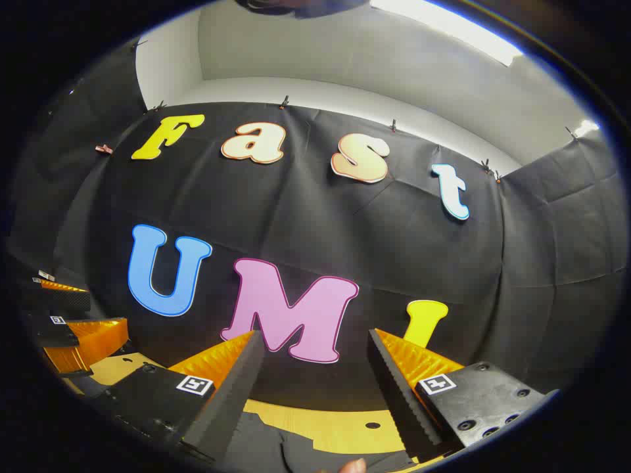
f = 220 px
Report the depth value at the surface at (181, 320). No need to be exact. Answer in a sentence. The distance from the camera to the surface at (181, 320) is 50cm.
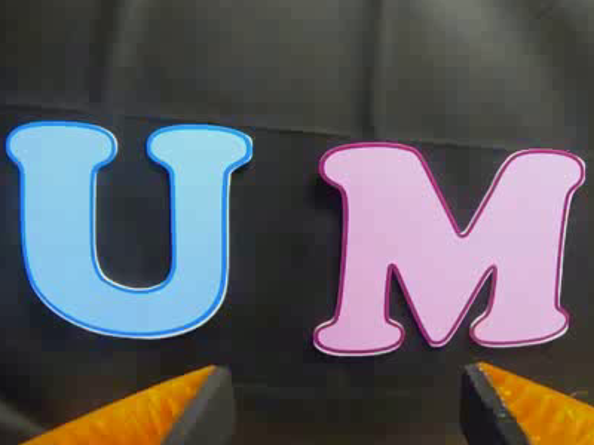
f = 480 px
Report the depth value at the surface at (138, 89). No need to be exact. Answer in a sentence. The distance from the camera to the surface at (138, 89) is 57cm.
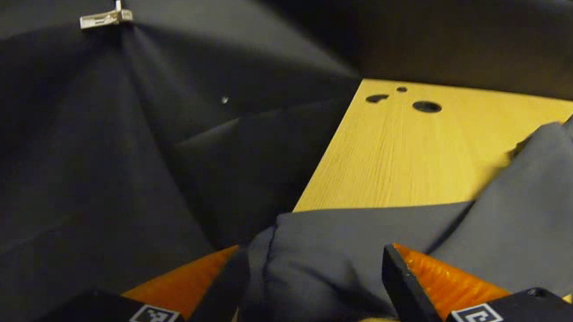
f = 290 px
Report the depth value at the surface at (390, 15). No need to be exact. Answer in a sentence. The distance from the camera to the surface at (390, 15) is 44cm.
